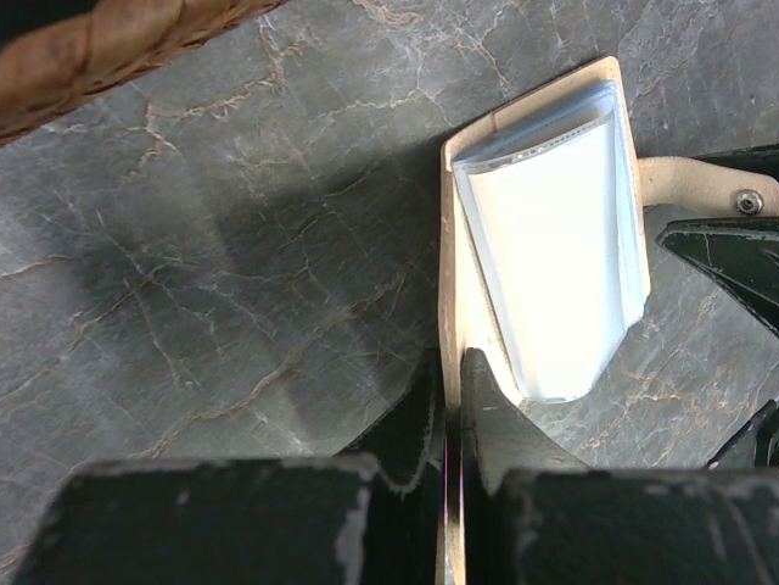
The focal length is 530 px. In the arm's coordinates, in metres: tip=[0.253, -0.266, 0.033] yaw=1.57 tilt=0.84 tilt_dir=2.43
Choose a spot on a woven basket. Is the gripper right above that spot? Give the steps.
Woven basket: pixel (72, 60)
Spot straight below the gripper: (410, 335)
Gap right in the image ≈ -0.078 m
Gap up in the image ≈ 0.066 m
Image right, in the arm's axes = (cos(yaw), sin(yaw)) = (cos(1.57), sin(1.57)) = (0.001, 1.000)
Image up, in the arm's axes = (-sin(yaw), cos(yaw)) = (-1.000, 0.001)
Move = gap right × image right + gap up × image up = -0.078 × (0.001, 1.000) + 0.066 × (-1.000, 0.001) = (-0.066, -0.078) m
Target = tip + move = (0.253, -0.266) + (-0.066, -0.078) = (0.187, -0.344) m
Distance to move = √((-0.066)² + (-0.078)²) = 0.102 m
Lined up (within 0.02 m)? 0.102 ≥ 0.02, so no
